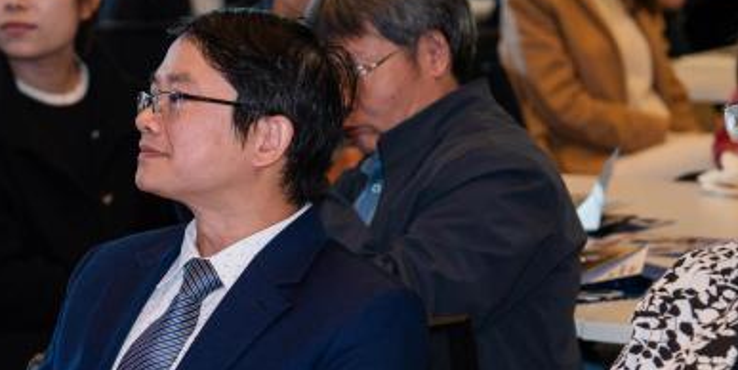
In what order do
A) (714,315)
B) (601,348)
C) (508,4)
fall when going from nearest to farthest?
(714,315) < (601,348) < (508,4)

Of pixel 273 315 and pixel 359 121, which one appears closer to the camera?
pixel 273 315

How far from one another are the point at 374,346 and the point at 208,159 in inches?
13.7

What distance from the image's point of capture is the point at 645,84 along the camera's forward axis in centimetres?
851

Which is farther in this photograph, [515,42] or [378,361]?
[515,42]

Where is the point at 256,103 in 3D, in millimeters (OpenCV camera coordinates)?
(-137, -99, 3884)

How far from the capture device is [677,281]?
3.60m

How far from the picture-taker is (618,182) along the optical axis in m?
6.85

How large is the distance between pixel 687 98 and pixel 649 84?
1.12 feet

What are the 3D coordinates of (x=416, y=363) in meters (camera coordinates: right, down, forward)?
(0.06, 0.21, 3.75)

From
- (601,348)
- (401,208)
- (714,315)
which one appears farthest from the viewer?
(601,348)

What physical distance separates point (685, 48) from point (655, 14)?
2705mm

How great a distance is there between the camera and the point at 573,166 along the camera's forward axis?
8089 millimetres

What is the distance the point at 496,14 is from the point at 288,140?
9151mm

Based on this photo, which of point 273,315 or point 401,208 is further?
point 401,208

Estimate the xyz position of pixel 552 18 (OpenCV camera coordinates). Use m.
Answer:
(0.47, -0.43, 8.17)

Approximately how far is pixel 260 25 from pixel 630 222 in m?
2.19

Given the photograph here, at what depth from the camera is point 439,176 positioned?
4.74m

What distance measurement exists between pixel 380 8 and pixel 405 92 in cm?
14

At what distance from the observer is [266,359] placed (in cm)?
369

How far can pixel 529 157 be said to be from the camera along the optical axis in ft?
15.5

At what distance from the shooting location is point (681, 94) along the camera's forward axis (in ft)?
28.8

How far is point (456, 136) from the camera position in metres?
4.86
